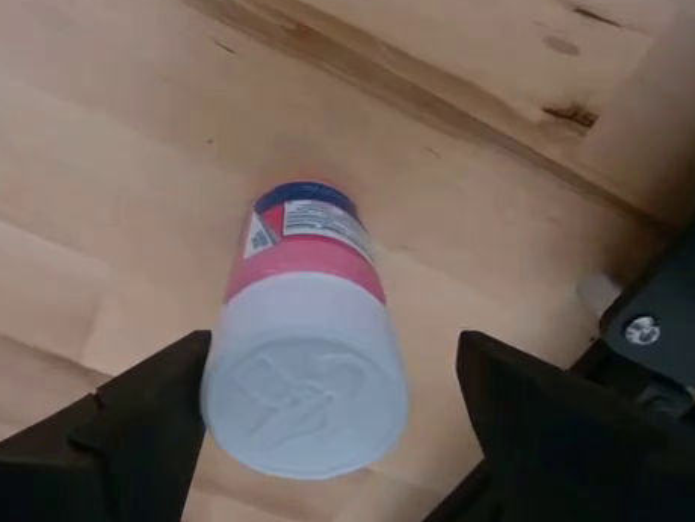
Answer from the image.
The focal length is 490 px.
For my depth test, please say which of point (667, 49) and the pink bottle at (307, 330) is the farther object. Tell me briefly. Point (667, 49) lies farther out.
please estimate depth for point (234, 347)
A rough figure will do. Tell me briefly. Its depth is about 8 centimetres.
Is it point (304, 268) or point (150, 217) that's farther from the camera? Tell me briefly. I think point (150, 217).
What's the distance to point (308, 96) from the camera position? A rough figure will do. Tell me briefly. Roughly 14 centimetres from the viewpoint.
